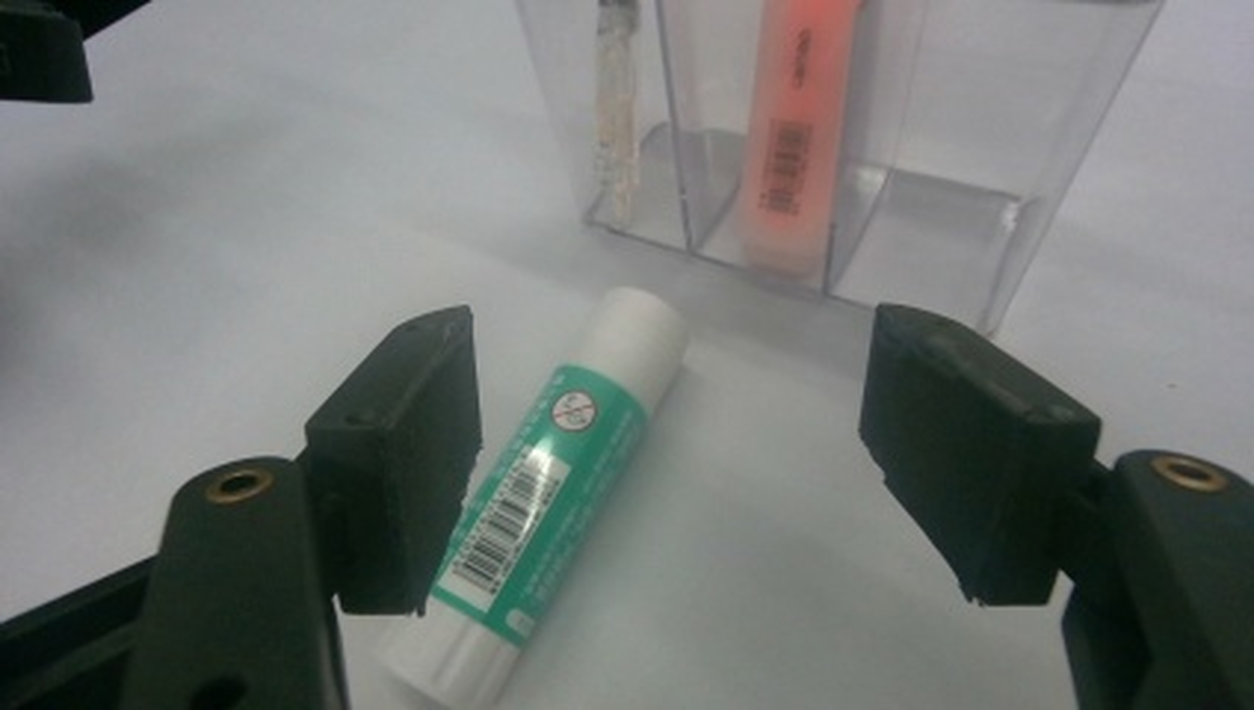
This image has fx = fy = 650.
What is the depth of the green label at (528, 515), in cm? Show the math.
Actual size ≈ 5.5 cm
Opposite edges: (474, 615), (604, 379)
Apparent size = √((604 - 474)² + (615 - 379)²) = 269 px
Distance from the camera = focal length · actual size / apparent size = 650 · 5.5 / 269 = 13.3 cm
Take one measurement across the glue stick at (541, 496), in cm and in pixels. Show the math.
Actual size ≈ 2.3 cm
Opposite edges: (495, 467), (588, 525)
Apparent size = √((588 - 495)² + (525 - 467)²) = 110 px
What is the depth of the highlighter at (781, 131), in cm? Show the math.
Actual size ≈ 2.0 cm
Opposite edges: (750, 128), (838, 139)
Apparent size = √((838 - 750)² + (139 - 128)²) = 89 px
Distance from the camera = focal length · actual size / apparent size = 650 · 2.0 / 89 = 14.6 cm
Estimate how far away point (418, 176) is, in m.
0.242
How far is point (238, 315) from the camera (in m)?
0.212
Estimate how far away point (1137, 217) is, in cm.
17.8
